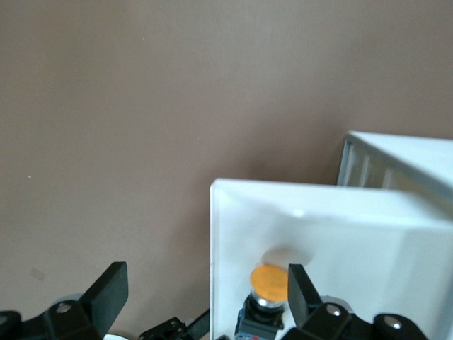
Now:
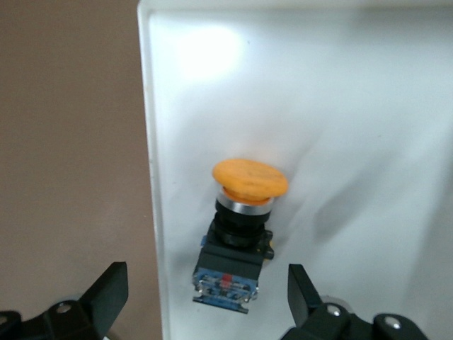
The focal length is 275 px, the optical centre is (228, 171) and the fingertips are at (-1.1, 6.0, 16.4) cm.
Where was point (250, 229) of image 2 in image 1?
[269, 313]
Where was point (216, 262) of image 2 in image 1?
[249, 329]
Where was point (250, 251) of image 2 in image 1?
[270, 324]
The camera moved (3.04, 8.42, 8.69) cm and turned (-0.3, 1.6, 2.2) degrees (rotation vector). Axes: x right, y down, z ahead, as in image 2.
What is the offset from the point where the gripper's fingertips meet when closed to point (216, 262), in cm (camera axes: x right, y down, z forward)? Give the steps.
In image 1: (249, 329)
Lens distortion: small
Without the rotation = (249, 329) rotated by (0.3, -1.6, -2.2) degrees = (247, 326)
Shift in y = 326 − 262 = 64 px
Pixels from centre = 326 − 171 = 155 px
Depth = (focal length × move down − pixels from centre × move ahead) ÷ shift = (275 × 8.42 − 155 × 8.69) ÷ 64 = (2315.5 − 1346.95) ÷ 64 = 968.55 ÷ 64 = 15.1 cm
Right of the camera = (x − centre x) × depth ÷ focal length = (216 − 228) × 15.1 ÷ 275 = -0.7 cm
Down from the camera = (y − centre y) × depth ÷ focal length = (262 − 171) × 15.1 ÷ 275 = 5.0 cm
From the fingertips = (right, down, depth) − fingertips = (-0.7, 5.0, 15.1) − (-1.1, 6.0, 16.4) = (0.4, -1.0, -1.3) cm
Between the fingers? maybe
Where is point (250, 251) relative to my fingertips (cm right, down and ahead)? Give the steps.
In image 1: (270, 324)
Lens distortion: small
Without the rotation = (270, 324) rotated by (0.3, -1.6, -2.2) degrees = (268, 320)
Shift in y = 320 − 251 = 69 px
Pixels from centre = 320 − 171 = 149 px
Depth = (focal length × move down − pixels from centre × move ahead) ÷ shift = (275 × 8.42 − 149 × 8.69) ÷ 69 = (2315.5 − 1294.81) ÷ 69 = 1020.69 ÷ 69 = 14.8 cm
Right of the camera = (x − centre x) × depth ÷ focal length = (250 − 228) × 14.8 ÷ 275 = 1.2 cm
Down from the camera = (y − centre y) × depth ÷ focal length = (251 − 171) × 14.8 ÷ 275 = 4.3 cm
From the fingertips = (right, down, depth) − fingertips = (1.2, 4.3, 14.8) − (-1.1, 6.0, 16.4) = (2.3, -1.7, -1.6) cm
Between the fingers? maybe
